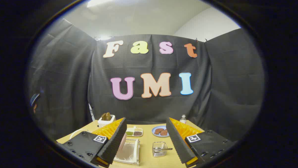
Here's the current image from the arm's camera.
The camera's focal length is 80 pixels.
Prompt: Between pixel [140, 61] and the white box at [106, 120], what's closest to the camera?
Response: It's the white box at [106, 120].

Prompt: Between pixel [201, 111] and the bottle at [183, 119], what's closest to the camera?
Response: It's the bottle at [183, 119].

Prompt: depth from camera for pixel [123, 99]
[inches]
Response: Roughly 35.7 inches from the viewpoint.

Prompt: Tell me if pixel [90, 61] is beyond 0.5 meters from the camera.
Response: yes

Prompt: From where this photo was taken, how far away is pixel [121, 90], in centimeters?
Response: Its depth is about 91.8 centimeters.

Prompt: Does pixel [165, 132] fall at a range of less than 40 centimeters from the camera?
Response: no

